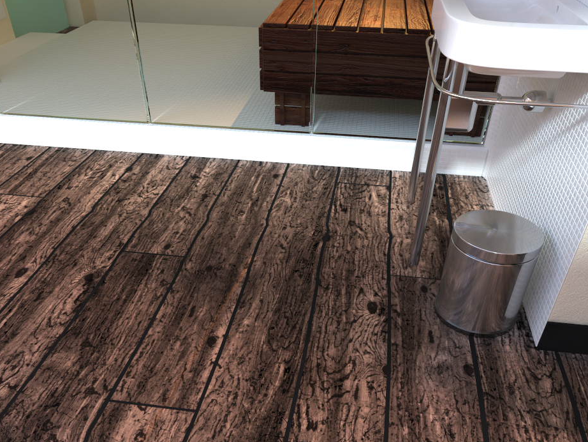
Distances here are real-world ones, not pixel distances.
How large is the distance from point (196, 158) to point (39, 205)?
2.15 ft

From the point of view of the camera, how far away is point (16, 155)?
242 cm

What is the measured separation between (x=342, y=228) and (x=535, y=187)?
628 millimetres

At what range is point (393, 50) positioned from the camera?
2089mm

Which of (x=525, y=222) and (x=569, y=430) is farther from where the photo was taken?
(x=525, y=222)

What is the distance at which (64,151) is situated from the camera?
2.47 m

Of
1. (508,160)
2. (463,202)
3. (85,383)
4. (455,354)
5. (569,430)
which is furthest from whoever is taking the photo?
(463,202)

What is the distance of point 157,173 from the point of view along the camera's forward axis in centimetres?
229

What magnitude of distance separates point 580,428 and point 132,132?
1949 mm

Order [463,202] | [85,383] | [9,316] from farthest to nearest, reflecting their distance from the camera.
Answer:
[463,202], [9,316], [85,383]

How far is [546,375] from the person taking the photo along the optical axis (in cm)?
138

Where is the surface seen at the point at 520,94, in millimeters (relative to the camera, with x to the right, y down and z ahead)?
(752, -417, 1887)

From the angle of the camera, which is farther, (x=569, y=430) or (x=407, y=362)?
(x=407, y=362)

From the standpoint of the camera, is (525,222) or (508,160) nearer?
(525,222)

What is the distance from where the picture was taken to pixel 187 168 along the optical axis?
7.65 feet

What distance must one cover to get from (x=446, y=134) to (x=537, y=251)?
39.0 inches

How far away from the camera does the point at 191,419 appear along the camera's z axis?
1261mm

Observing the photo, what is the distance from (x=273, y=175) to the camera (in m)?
2.28

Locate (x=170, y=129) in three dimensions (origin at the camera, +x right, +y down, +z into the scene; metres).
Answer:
(-0.52, -0.38, 2.38)

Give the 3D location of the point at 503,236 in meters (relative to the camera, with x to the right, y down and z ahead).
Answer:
(0.51, 0.04, 1.38)

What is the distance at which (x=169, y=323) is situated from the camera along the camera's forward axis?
5.00 ft

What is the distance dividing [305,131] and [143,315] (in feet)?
3.60

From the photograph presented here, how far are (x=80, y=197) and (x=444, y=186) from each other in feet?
4.58
